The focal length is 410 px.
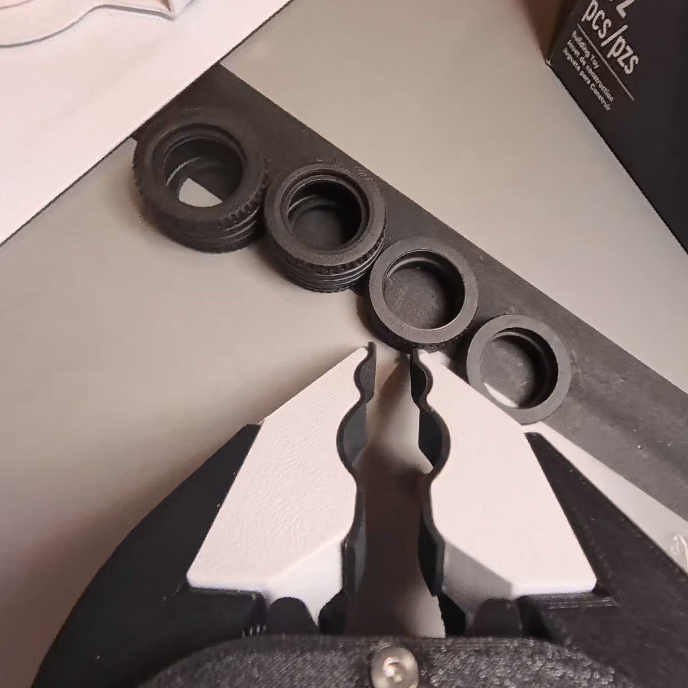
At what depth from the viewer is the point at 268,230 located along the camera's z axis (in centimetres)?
14.8

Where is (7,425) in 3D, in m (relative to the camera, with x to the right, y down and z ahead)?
(-0.110, 0.029, 0.149)

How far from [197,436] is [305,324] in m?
0.06

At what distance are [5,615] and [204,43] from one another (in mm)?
216

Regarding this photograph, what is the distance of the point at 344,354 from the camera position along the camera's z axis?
158mm

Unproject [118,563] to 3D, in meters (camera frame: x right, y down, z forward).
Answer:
(-0.036, 0.036, 0.067)

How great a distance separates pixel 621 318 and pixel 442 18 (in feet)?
0.53

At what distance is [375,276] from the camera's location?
0.15m

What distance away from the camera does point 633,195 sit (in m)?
0.18

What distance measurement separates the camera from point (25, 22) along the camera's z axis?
18.0 centimetres

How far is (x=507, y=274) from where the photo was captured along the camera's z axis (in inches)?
6.63

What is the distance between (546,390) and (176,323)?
0.460 ft

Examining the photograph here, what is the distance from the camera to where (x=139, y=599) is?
0.06 meters

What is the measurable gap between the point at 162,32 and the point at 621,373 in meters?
0.23

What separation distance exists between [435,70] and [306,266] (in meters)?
0.12

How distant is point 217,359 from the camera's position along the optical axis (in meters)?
0.16

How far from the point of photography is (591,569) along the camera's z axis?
0.06 meters

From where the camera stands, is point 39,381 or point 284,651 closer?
point 284,651

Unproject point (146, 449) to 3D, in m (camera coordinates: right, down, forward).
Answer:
(-0.067, 0.038, 0.147)
